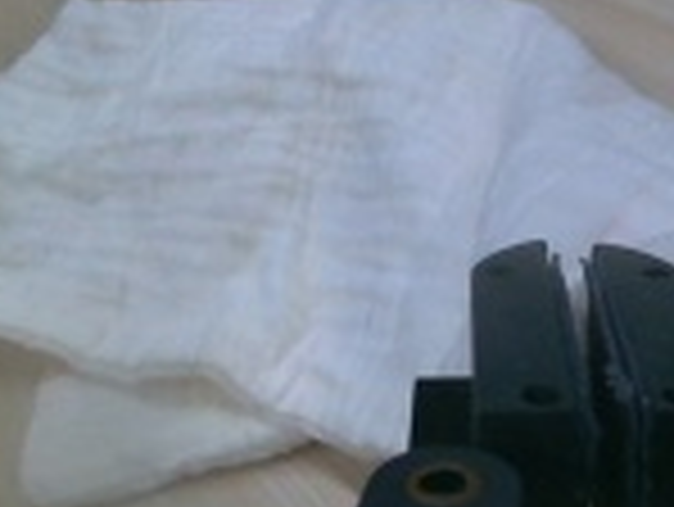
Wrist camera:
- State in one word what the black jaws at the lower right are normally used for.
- Gripping
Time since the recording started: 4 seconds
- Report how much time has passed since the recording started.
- 4 seconds have passed since the recording started.
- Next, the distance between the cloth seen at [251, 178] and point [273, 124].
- approx. 1.3 centimetres
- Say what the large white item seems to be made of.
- Thin woven fabric
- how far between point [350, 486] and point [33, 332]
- approx. 9.8 centimetres
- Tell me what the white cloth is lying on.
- A light wood-like surface
